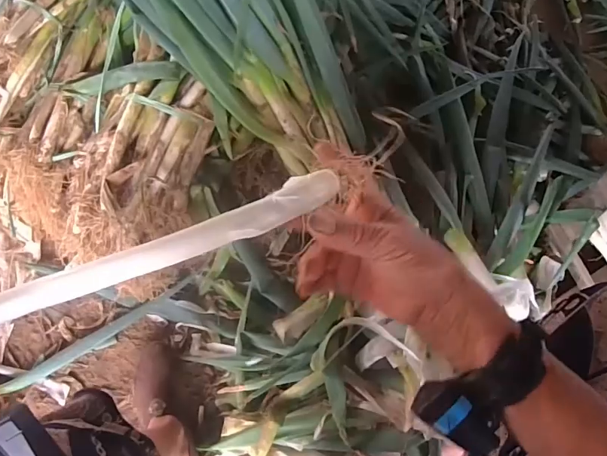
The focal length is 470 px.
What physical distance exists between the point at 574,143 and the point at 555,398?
28.68 inches

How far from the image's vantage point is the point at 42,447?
0.23m

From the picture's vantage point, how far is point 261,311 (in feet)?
2.46

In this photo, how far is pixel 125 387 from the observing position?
70.2 cm

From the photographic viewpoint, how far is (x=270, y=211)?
0.940 feet

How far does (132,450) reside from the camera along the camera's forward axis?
0.39 m

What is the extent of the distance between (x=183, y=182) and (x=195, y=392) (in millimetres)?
337

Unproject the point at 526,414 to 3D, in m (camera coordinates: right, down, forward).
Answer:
(0.158, 0.126, 0.278)

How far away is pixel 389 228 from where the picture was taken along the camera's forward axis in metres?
0.28

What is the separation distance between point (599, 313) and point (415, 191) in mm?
414

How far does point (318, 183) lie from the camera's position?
299mm

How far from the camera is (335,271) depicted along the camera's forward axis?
0.34m

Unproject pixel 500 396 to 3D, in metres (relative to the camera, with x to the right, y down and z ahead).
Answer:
(0.139, 0.114, 0.288)

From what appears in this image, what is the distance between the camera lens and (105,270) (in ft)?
0.88

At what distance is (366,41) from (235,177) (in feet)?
1.21

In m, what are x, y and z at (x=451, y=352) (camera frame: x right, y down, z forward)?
(0.102, 0.083, 0.297)
